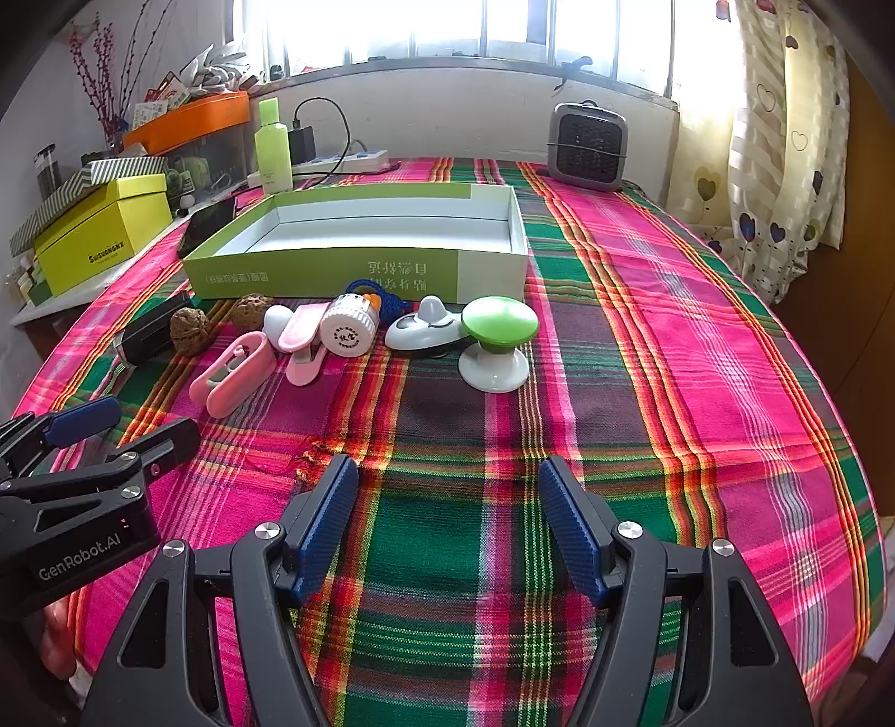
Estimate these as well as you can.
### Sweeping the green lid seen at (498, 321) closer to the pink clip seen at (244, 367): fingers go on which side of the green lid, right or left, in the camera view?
right

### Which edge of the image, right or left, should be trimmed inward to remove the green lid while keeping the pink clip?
right

